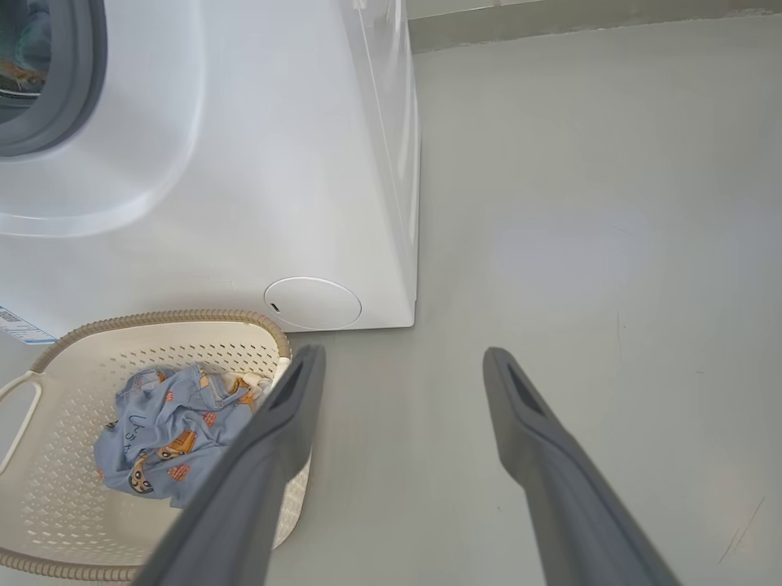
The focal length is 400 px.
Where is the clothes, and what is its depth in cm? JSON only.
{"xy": [171, 431], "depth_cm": 39.9}
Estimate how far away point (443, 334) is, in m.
0.473
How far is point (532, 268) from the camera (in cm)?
50.4
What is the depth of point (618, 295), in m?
0.463
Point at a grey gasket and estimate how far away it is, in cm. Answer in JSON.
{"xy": [82, 98], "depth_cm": 26.5}
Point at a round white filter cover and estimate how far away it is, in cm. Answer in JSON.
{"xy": [313, 302], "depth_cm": 43.2}
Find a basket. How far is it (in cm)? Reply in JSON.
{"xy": [66, 456], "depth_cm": 39.3}
